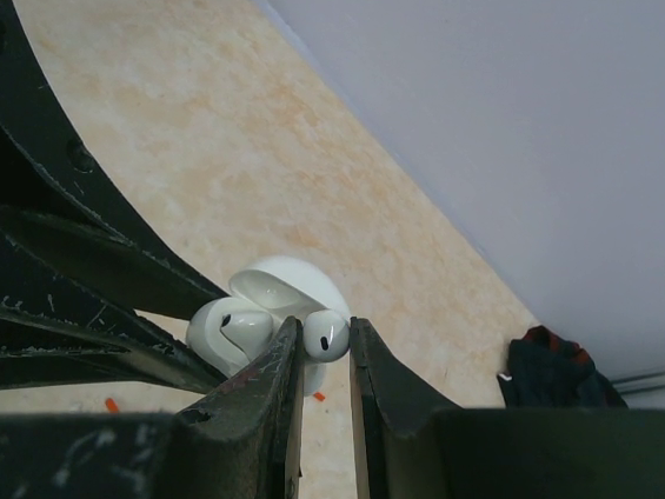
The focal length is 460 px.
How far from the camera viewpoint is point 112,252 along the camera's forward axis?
0.133 meters

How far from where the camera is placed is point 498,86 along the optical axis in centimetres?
60.1

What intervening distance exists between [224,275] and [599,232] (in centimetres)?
52.9

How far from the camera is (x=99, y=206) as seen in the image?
4.90 inches

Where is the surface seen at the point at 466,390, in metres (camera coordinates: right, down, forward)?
(0.182, 0.191, 0.615)

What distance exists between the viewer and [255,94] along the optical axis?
23.83 inches

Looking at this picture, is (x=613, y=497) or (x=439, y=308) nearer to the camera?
(x=613, y=497)

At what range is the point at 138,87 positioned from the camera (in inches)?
19.83

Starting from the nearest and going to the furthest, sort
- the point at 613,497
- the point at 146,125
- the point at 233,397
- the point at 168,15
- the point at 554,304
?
the point at 613,497, the point at 233,397, the point at 146,125, the point at 168,15, the point at 554,304

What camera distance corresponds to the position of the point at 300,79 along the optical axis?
671 mm

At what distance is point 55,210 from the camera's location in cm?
12.2

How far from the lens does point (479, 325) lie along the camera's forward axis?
0.689 metres

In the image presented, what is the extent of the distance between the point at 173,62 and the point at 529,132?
0.460 m

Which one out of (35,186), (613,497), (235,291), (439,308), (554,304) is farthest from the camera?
(554,304)

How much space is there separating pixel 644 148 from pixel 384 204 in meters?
0.335

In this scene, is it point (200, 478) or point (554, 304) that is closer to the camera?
point (200, 478)

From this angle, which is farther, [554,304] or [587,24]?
[554,304]

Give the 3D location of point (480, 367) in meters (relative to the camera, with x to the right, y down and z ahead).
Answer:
(0.213, 0.170, 0.651)

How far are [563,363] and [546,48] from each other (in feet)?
1.465

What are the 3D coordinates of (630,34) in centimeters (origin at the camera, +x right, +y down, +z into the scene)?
(32.8, -23.7, 50.1)

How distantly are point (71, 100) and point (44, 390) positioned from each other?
275 mm

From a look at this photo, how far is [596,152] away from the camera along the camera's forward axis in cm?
59.0

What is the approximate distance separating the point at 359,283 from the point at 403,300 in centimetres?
7.3
